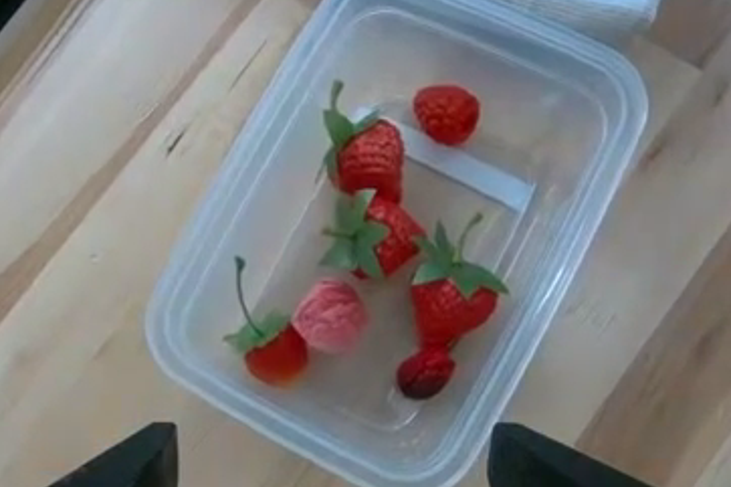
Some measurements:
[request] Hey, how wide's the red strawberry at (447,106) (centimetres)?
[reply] About 2.5 centimetres
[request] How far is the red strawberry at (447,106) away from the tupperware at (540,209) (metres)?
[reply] About 0.057 metres
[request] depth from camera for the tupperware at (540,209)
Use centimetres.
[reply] About 27.1 centimetres
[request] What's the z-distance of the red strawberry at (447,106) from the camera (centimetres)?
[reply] About 26.4 centimetres
